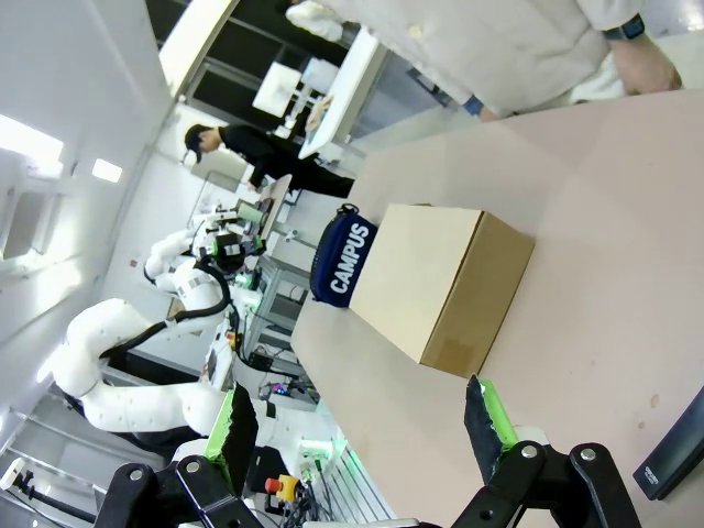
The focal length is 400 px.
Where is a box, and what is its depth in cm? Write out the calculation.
Location: (441, 275)
Edges: (408, 355), (467, 209)
Apparent size = √((467 - 408)² + (355 - 209)²) = 157 px
Physical size ≈ 18.0 cm
Depth = focal length × physical size / apparent size = 400 × 18.0 / 157 = 45.9 cm
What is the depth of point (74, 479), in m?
2.541
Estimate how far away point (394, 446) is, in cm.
54.4
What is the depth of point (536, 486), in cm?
8.8
